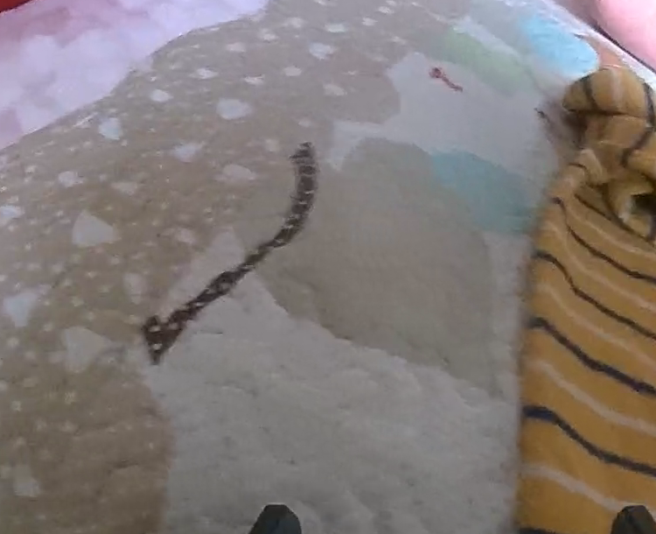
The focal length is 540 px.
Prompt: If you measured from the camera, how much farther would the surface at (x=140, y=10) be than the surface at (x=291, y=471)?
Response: It's 6.5 inches farther away.

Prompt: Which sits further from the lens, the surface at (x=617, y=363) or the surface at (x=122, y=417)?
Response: That's the surface at (x=617, y=363).

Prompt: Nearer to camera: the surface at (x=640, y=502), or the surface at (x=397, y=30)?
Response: The surface at (x=640, y=502), by the look of it.

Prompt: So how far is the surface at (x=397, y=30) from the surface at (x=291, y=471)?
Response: Around 12.4 inches, point to point.

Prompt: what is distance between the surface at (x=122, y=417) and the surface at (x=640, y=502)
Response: About 6.5 inches apart.

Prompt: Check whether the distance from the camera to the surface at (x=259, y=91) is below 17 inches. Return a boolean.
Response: True

